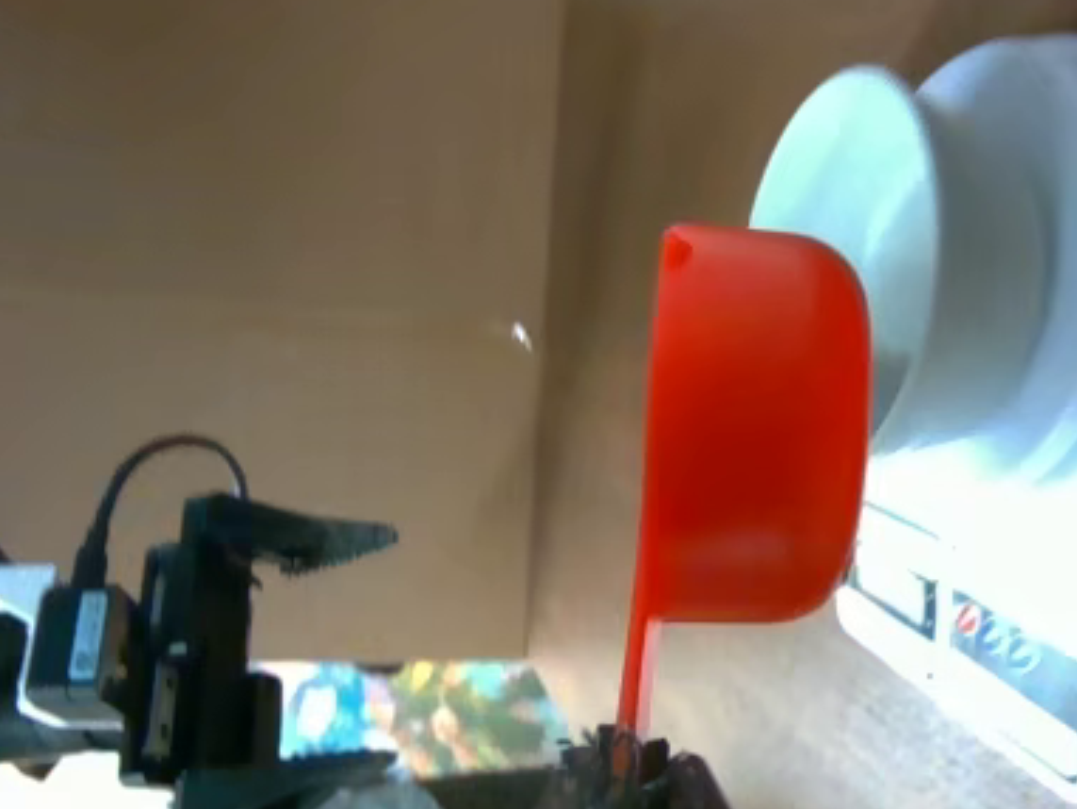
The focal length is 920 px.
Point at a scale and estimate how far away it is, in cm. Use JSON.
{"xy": [1007, 190], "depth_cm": 24.3}
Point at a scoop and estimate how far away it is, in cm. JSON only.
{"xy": [736, 496], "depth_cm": 10.5}
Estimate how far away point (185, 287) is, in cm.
97.6
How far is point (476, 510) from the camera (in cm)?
110.5
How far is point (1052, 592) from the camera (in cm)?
27.2
